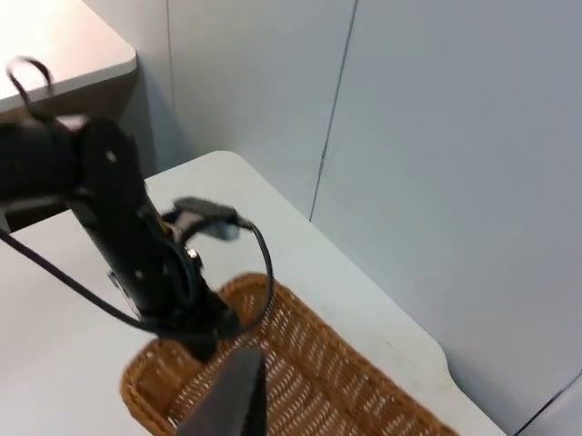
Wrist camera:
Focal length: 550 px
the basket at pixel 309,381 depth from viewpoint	65.8 centimeters
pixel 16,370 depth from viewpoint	64.8 centimeters
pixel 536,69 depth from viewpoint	47.7 centimeters
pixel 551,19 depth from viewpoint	45.0 centimeters
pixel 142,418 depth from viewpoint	51.0 centimeters
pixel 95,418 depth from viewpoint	62.2 centimeters
